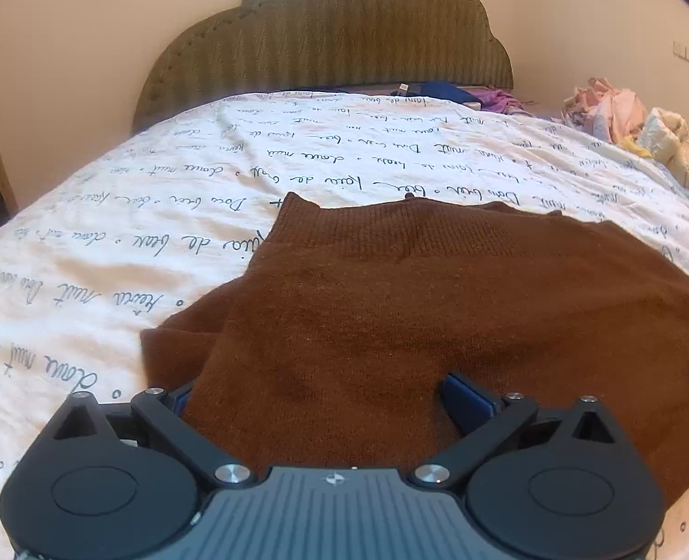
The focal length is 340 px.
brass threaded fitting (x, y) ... No brass threaded fitting in view
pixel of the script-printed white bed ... (110, 244)
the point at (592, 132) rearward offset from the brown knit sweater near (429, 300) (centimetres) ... 51.2
